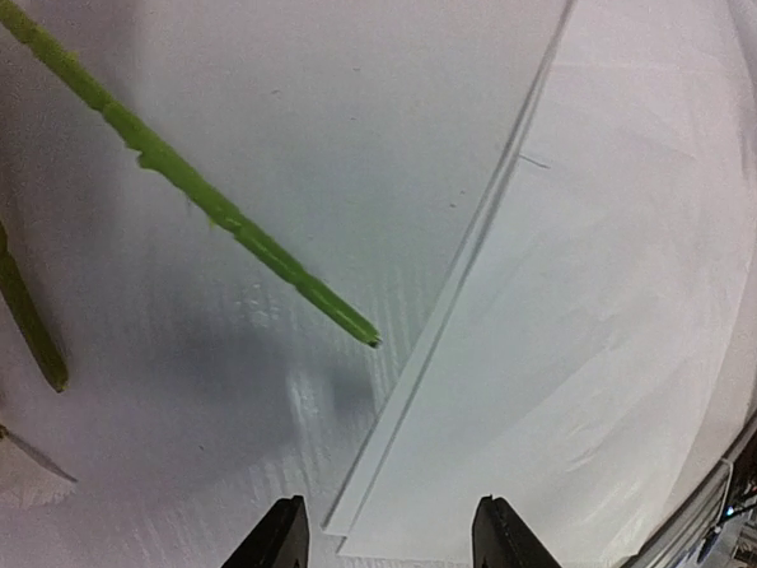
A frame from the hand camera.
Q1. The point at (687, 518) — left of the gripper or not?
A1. No

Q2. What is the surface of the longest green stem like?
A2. It is uneven, with small bumps along its length.

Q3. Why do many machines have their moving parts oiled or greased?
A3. Lubricant cuts friction between moving parts, so they wear less and run cooler.

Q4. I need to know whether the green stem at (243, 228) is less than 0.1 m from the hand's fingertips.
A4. Yes

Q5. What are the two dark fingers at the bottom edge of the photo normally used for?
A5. They are normally used to grip and pick things up.

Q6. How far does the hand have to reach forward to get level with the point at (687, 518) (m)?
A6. 0.119 m

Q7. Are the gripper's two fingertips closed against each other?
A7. No, they're apart.

